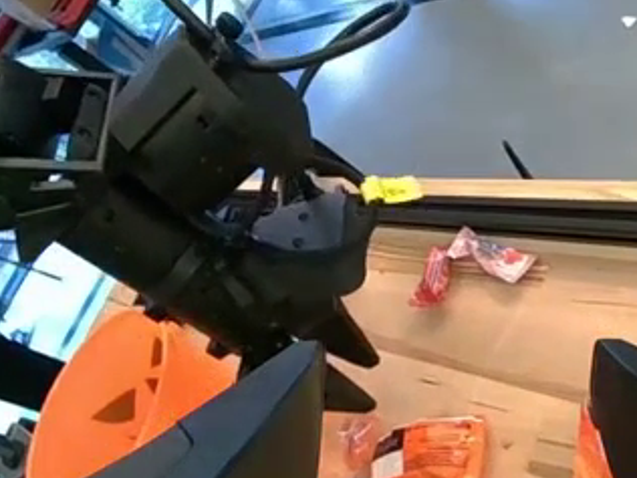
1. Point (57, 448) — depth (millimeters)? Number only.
495
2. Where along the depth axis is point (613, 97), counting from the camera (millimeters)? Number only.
1529
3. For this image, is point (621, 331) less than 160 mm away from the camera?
No.
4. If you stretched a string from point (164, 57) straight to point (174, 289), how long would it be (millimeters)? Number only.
111
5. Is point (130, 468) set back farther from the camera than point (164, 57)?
No.
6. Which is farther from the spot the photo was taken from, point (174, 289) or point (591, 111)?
point (591, 111)
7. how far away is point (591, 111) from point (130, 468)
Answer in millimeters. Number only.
1676
